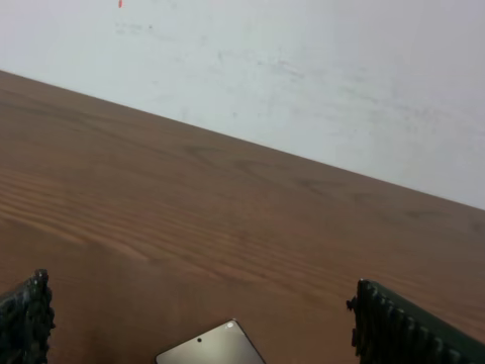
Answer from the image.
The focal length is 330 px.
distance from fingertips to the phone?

0.183m

